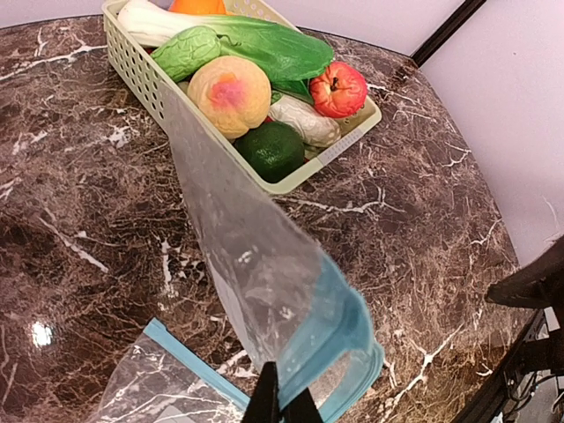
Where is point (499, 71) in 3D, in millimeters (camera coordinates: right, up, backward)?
(551, 345, -542)

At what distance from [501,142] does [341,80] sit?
0.568 m

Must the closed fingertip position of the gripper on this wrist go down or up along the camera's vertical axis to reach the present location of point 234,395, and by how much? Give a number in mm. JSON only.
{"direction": "down", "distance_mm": 103}

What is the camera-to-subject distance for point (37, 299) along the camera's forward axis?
19.4 centimetres

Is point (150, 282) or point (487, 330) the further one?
point (487, 330)

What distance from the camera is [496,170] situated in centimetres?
60.5

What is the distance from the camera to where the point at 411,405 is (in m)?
0.287

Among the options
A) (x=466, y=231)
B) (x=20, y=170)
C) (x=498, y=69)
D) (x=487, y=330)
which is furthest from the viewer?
(x=498, y=69)

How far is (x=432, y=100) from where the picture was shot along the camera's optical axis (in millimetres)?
614

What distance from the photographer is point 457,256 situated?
42.2 cm

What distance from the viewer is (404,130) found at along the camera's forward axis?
1.620ft

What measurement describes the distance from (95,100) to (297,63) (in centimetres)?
22.6

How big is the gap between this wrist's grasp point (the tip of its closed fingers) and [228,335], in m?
0.173

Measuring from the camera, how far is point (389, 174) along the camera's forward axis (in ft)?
1.391

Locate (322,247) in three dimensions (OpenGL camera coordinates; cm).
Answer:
(5.3, -3.8, -32.6)

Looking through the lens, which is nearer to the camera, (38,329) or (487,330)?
(38,329)

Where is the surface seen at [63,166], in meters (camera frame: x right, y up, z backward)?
(-0.207, 0.046, -0.245)

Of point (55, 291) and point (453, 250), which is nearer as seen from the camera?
point (55, 291)

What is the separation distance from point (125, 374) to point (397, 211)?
0.376 metres

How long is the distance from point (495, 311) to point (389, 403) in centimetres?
30.1

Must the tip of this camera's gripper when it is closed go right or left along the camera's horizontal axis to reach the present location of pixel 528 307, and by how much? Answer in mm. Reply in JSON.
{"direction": "right", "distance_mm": 169}

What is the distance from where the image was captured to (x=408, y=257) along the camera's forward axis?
374 millimetres

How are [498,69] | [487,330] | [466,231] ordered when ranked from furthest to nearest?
[498,69] > [466,231] > [487,330]

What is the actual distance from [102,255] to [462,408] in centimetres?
49.3

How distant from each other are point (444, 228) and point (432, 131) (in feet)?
0.736

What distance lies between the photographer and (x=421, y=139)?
0.509 meters

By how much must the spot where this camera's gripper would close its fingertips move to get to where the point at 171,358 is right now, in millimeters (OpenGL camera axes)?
(-88, -67, -130)
